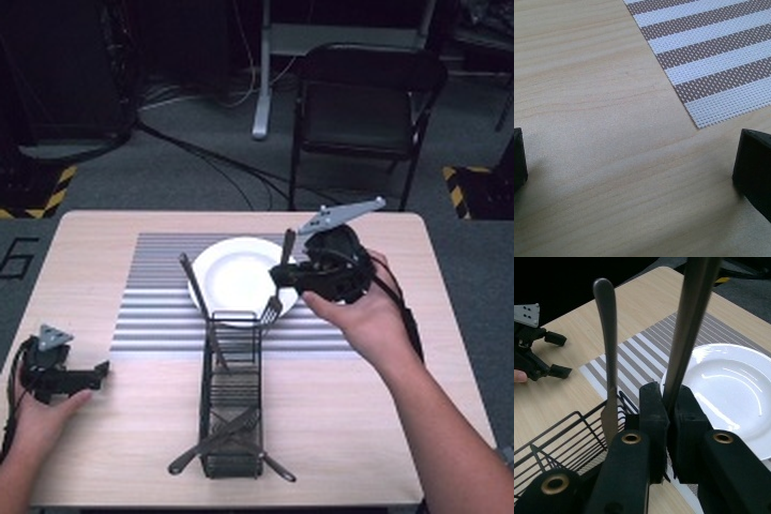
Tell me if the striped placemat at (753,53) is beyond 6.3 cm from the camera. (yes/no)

yes

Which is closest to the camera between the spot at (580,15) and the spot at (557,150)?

the spot at (557,150)

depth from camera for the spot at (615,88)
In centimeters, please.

12 cm

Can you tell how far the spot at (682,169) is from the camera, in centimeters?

10 cm

